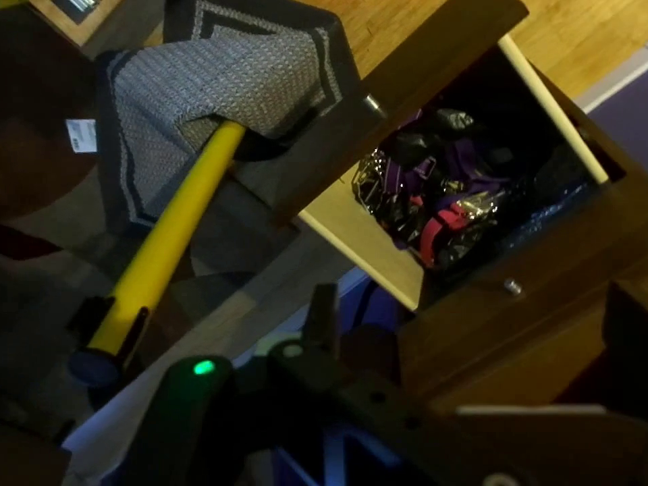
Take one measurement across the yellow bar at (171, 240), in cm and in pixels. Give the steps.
Physical span ≈ 6.1 cm
Edge pixels: (152, 229), (185, 248)
Span in pixels = sqrt((185 - 152)^2 + (248 - 229)^2) = 38 px
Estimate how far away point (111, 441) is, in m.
2.42
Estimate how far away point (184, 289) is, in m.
1.86
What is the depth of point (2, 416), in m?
2.14
